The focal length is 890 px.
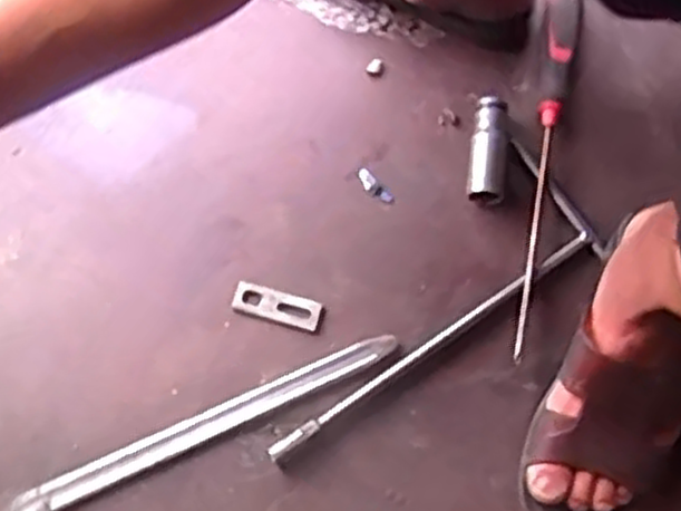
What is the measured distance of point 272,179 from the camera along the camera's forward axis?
26.47 inches

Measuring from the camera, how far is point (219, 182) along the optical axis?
67.3 centimetres

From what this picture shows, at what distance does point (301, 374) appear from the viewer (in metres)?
0.63

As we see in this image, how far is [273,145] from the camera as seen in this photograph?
68.0 centimetres

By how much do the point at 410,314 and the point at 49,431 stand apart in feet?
0.86

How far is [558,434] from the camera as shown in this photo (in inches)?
23.02

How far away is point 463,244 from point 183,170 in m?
0.22

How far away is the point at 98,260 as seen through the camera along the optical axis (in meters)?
0.66

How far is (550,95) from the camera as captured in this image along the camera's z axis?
2.238 feet

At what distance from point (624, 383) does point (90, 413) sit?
1.176 feet

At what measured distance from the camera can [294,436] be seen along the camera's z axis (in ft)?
1.99

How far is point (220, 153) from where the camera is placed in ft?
2.23

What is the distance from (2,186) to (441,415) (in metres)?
0.36

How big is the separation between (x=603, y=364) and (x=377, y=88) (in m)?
0.28

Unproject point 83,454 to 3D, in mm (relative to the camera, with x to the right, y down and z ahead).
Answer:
(-174, 135, 605)

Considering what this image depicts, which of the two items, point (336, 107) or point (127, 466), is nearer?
point (127, 466)

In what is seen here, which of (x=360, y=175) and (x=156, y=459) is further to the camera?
(x=360, y=175)

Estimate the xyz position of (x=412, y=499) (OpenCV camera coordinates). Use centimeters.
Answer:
(5.0, 16.7, 61.2)

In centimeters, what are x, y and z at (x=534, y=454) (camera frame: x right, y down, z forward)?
(13.0, 13.4, 59.8)

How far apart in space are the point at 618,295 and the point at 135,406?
0.33 m
